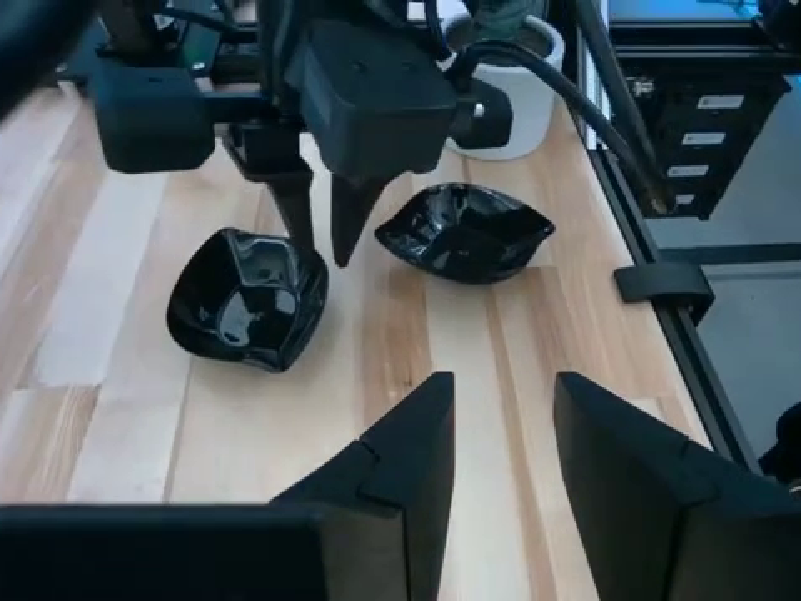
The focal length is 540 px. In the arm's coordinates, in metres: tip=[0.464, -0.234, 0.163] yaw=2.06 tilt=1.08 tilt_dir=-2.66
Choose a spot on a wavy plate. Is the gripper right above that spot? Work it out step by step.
Wavy plate: at (464, 236)
Where the gripper would land: below the image
Gap right in the image ≈ -0.005 m
Gap up in the image ≈ 0.202 m
Image right, in the arm's axes = (cos(yaw), sin(yaw)) = (cos(2.06), sin(2.06)) = (-0.470, 0.883)
Image up, in the arm's axes = (-sin(yaw), cos(yaw)) = (-0.883, -0.470)
Move = gap right · image right + gap up · image up = -0.005 · (-0.470, 0.883) + 0.202 · (-0.883, -0.470) = (-0.176, -0.099) m
Goal = tip + move = (0.464, -0.234) + (-0.176, -0.099) = (0.288, -0.333) m
Length of the move = √((-0.176)² + (-0.099)²) = 0.202 m
Lined up (within 0.02 m)? 0.202 ≥ 0.02, so no
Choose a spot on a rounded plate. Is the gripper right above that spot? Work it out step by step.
Rounded plate: at (247, 301)
Where the gripper would land: below the image
Gap right in the image ≈ -0.129 m
Gap up in the image ≈ 0.149 m
Image right, in the arm's axes = (cos(yaw), sin(yaw)) = (cos(2.06), sin(2.06)) = (-0.470, 0.883)
Image up, in the arm's axes = (-sin(yaw), cos(yaw)) = (-0.883, -0.470)
Move = gap right · image right + gap up · image up = -0.129 · (-0.470, 0.883) + 0.149 · (-0.883, -0.470) = (-0.071, -0.184) m
Goal = tip + move = (0.464, -0.234) + (-0.071, -0.184) = (0.393, -0.418) m
Length of the move = √((-0.071)² + (-0.184)²) = 0.197 m
Lined up (within 0.02 m)? 0.197 ≥ 0.02, so no
